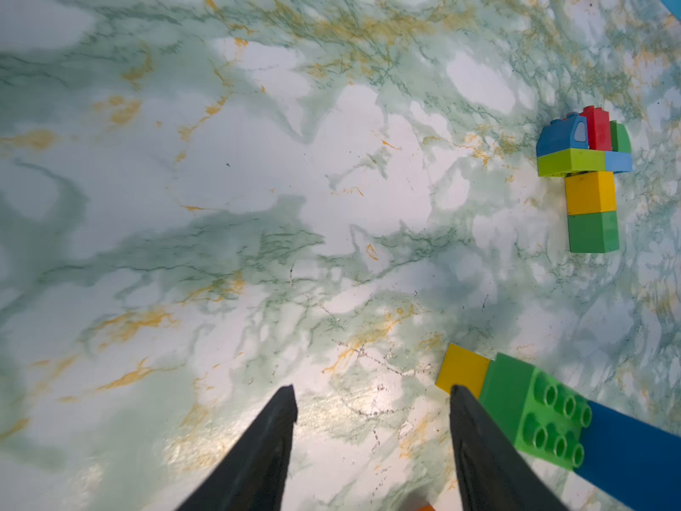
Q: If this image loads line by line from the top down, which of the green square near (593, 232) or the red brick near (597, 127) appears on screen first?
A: The red brick
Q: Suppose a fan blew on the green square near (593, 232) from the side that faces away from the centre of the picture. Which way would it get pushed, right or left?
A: Left
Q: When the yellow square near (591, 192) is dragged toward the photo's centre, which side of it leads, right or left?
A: Left
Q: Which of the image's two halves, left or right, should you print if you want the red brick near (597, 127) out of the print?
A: Left
